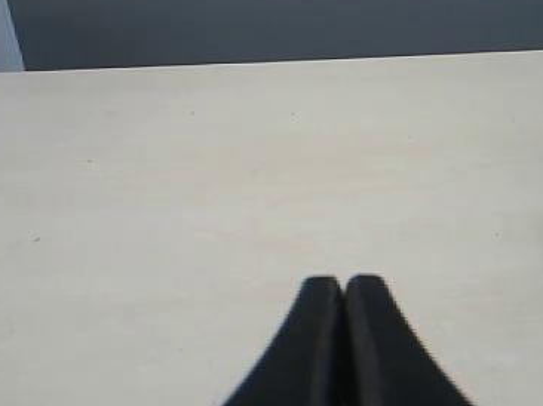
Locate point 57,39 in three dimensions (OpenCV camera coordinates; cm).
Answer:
(-27.3, -21.1, 95.1)

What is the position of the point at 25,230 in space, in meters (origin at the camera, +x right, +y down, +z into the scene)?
(-0.160, 0.017, 0.500)

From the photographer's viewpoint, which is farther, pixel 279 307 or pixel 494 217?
pixel 494 217

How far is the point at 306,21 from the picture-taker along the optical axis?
0.940m

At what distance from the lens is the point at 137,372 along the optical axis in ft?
1.274

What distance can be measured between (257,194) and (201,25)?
1.598 ft

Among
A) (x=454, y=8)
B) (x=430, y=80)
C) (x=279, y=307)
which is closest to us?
(x=279, y=307)

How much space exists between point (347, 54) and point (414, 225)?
1.769 feet

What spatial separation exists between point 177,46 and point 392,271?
61.2cm

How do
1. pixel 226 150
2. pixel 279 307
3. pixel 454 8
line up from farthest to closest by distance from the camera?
pixel 454 8, pixel 226 150, pixel 279 307

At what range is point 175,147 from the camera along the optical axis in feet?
1.911

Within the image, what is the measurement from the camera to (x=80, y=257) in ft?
1.547

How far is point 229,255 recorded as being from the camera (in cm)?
46.2

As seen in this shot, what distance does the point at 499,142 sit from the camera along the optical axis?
56.1cm

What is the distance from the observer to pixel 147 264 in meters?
0.460

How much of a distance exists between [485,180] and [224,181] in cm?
18.9

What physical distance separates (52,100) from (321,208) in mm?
300

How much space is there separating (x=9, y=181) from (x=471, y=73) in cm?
41.0

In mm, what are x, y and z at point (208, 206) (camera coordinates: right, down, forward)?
(-43, 2, 509)

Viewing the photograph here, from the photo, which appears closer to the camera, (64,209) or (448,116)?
(64,209)

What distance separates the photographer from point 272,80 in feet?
2.223

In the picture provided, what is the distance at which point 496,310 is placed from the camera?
1.335 feet

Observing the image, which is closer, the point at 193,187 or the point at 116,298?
the point at 116,298
